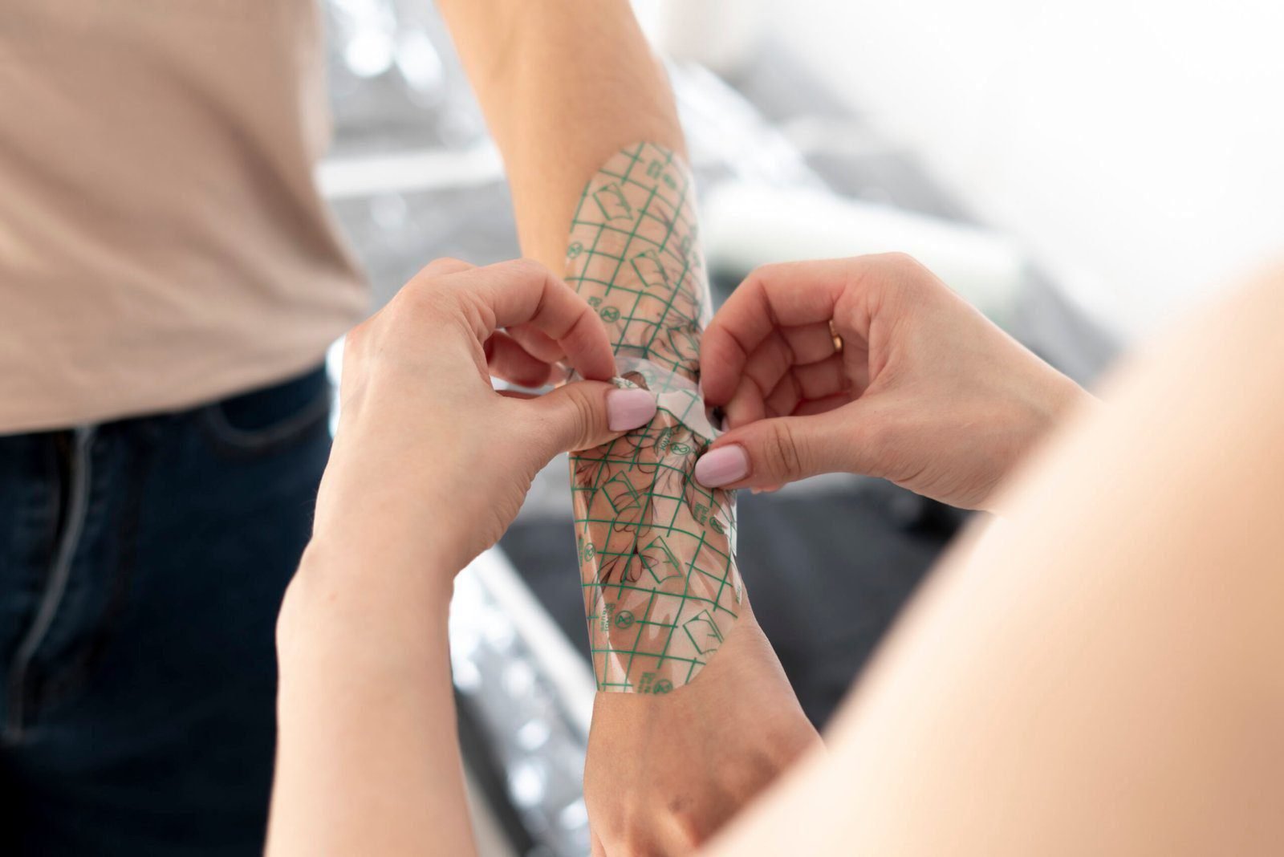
**What's the distance to the surface at (245, 131) from the camera position (meters)?**
0.464 m.

**What distance separates the transparent adhesive film from the camera (meters)?**
0.448 m.

**How far apart are the surface at (245, 131) and the transparent adhesive film seen at (652, 467) in real space, point to point (meters)?**
0.179 m.

